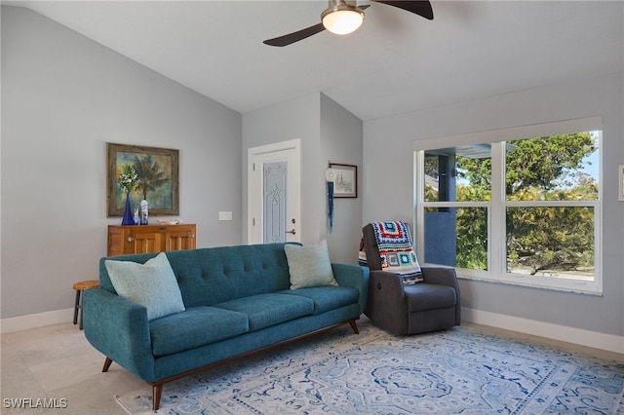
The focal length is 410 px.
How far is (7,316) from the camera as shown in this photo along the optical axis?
396 cm

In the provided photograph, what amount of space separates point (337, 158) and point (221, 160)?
1.72 metres

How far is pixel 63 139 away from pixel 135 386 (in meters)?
2.88

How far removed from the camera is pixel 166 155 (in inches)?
200

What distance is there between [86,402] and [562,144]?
14.1 ft

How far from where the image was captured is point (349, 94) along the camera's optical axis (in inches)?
183

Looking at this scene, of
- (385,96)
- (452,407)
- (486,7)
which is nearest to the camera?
(452,407)

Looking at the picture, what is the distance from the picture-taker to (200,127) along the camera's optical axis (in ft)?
17.8

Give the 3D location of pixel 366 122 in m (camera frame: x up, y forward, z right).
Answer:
(1.09, 5.21, 0.69)

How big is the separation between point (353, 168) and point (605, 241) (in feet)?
8.81

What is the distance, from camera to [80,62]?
14.5 feet

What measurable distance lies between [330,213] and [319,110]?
1.20 meters

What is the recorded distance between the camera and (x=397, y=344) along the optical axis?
3543mm

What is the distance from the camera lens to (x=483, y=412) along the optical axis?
2.38m

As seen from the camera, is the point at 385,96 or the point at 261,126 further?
the point at 261,126

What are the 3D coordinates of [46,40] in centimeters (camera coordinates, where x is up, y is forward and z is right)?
(172, 420, -274)

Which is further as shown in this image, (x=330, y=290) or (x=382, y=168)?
(x=382, y=168)

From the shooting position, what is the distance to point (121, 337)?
94.7 inches

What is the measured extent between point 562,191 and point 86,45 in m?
5.11

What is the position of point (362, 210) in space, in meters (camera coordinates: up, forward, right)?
(-0.04, 5.23, 0.64)

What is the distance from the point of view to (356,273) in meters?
3.83

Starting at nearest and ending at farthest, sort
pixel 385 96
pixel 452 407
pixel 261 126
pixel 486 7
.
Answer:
pixel 452 407, pixel 486 7, pixel 385 96, pixel 261 126

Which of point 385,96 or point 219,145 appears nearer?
point 385,96
